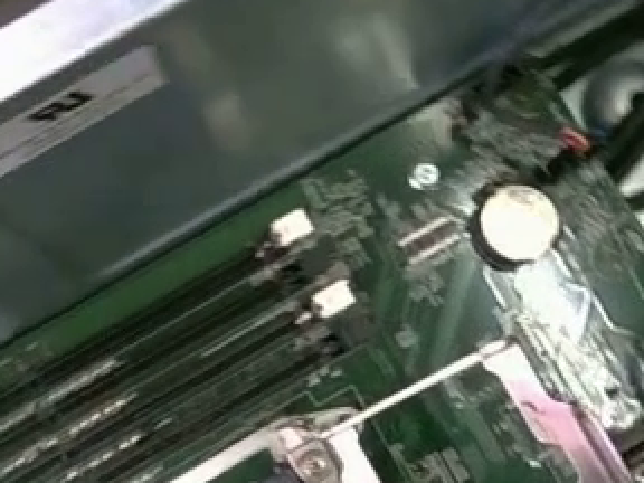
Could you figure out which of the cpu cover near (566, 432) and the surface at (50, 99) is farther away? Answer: the cpu cover near (566, 432)
